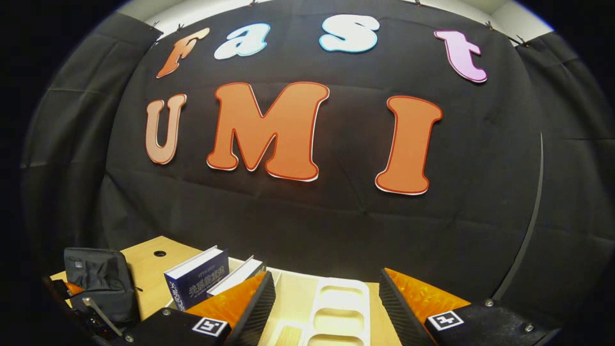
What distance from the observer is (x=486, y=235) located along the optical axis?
0.453 m

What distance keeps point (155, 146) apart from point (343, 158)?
709 mm

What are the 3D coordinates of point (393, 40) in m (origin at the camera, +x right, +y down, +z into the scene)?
(0.245, -0.463, 0.453)

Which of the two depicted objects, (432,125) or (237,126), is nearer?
(432,125)

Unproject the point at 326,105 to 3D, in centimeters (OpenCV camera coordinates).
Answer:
(4.7, -19.6, 49.9)

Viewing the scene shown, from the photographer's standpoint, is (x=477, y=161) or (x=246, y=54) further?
(x=246, y=54)

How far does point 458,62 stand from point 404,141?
1.282ft

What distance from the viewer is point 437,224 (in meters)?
0.486

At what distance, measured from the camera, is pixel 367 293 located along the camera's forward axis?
29.5 cm

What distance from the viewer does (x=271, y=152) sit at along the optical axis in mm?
542

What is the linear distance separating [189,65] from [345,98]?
626 millimetres

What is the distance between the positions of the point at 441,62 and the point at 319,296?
0.753 m

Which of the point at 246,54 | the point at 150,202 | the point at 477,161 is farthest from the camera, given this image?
the point at 150,202

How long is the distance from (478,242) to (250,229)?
0.759 m

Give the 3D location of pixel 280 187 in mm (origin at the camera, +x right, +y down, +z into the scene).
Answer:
(-74, 43, 557)

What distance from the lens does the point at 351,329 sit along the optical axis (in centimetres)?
21.9

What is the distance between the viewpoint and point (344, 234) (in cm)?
54.6

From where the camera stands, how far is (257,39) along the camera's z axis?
1.760ft

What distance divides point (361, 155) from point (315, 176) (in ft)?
0.433

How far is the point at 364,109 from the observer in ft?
1.587

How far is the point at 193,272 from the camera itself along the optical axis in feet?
0.823

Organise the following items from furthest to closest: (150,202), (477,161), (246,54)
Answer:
(150,202)
(246,54)
(477,161)
